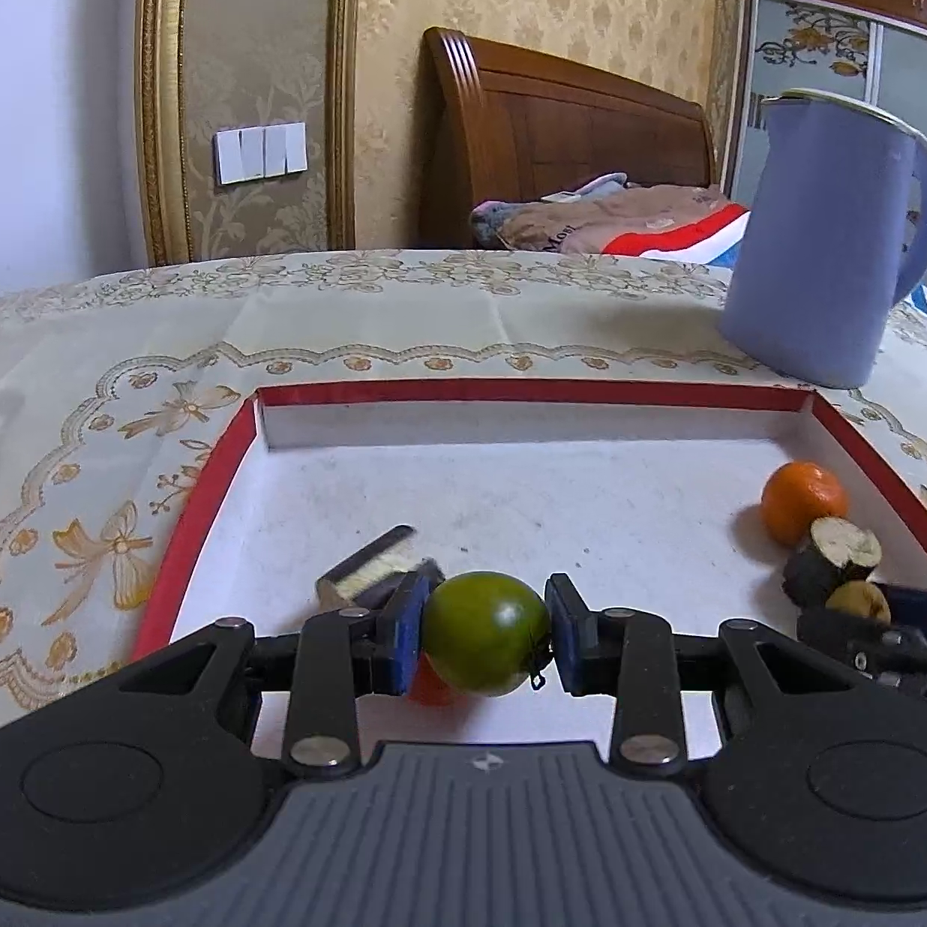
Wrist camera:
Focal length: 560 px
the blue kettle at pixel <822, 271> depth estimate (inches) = 14.3
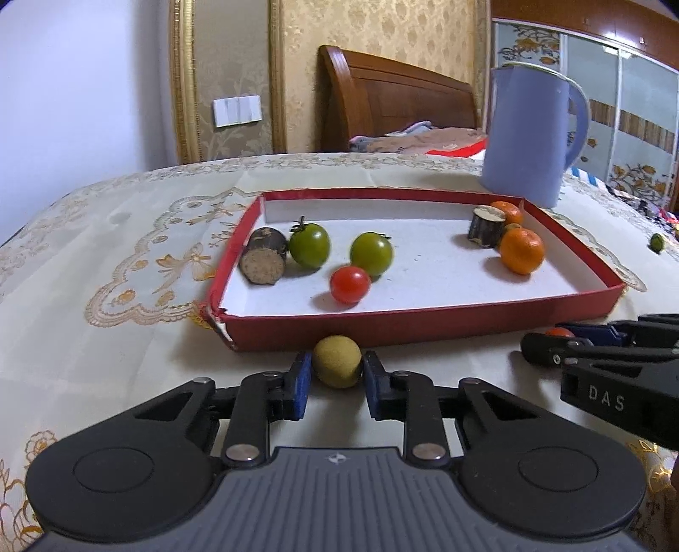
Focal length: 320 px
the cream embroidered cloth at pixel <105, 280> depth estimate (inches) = 9.6
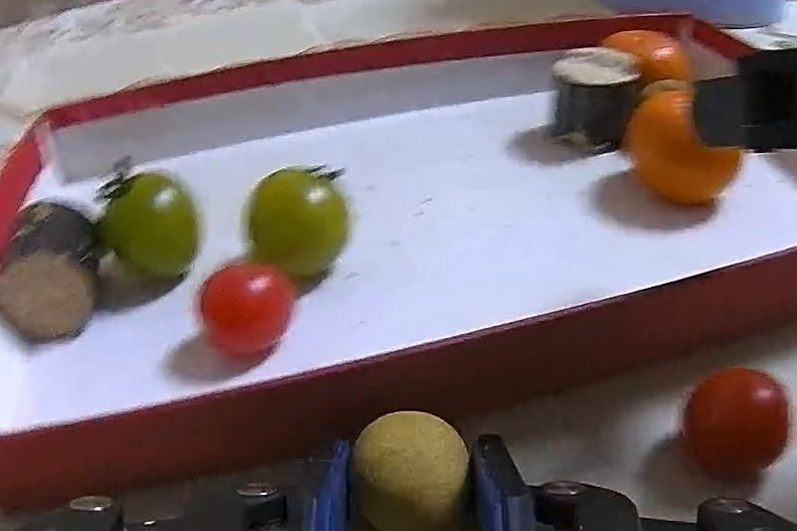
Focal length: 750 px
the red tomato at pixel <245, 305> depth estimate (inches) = 7.9
